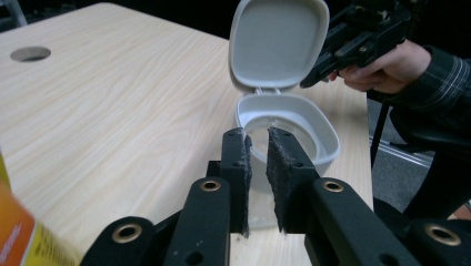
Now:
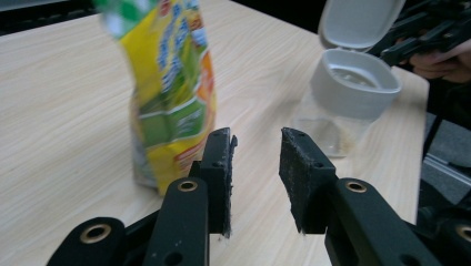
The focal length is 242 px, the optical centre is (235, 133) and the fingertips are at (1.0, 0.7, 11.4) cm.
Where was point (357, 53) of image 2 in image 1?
[281, 94]
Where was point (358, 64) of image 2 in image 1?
[285, 107]
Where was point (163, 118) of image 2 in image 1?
out of view
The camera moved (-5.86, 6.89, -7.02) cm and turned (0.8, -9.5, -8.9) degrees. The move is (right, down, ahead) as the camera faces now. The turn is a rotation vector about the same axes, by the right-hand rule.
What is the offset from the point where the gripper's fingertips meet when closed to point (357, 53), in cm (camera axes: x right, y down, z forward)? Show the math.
In image 1: (281, 94)
Lens distortion: small
With the camera's turn undone = (281, 94) rotated by (-0.8, 9.5, 8.9) degrees = (330, 107)
Disparity in y = 107 - 53 = 54 px
Pixels from centre = 107 - 133 = -26 px
Depth = (focal length * move down - pixels from centre * move ahead) / disparity = (242 * 6.89 - (-26) * (-7.02)) / 54 = (1667.38 - 182.52) / 54 = 1484.86 / 54 = 27.5 cm
Right of the camera = (x - centre x) * depth / focal length = (357 - 235) * 27.5 / 242 = 13.9 cm
Down from the camera = (y - centre y) * depth / focal length = (53 - 133) * 27.5 / 242 = -9.1 cm
From the fingertips = (right, down, depth) - fingertips = (13.9, -9.1, 27.5) - (1.0, 0.7, 11.4) = (12.9, -9.8, 16.1) cm
Between the fingers? no
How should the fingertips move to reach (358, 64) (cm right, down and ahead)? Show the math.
In image 1: (285, 107)
Lens distortion: small
With the camera's turn undone = (285, 107) rotated by (-0.8, 9.5, 8.9) degrees = (332, 121)
Disparity in y = 121 - 64 = 57 px
Pixels from centre = 121 - 133 = -12 px
Depth = (focal length * move down - pixels from centre * move ahead) / disparity = (242 * 6.89 - (-12) * (-7.02)) / 57 = (1667.38 - 84.24) / 57 = 1583.14 / 57 = 27.8 cm
Right of the camera = (x - centre x) * depth / focal length = (358 - 235) * 27.8 / 242 = 14.1 cm
Down from the camera = (y - centre y) * depth / focal length = (64 - 133) * 27.8 / 242 = -7.9 cm
From the fingertips = (right, down, depth) - fingertips = (14.1, -7.9, 27.8) - (1.0, 0.7, 11.4) = (13.1, -8.6, 16.4) cm
Between the fingers? no
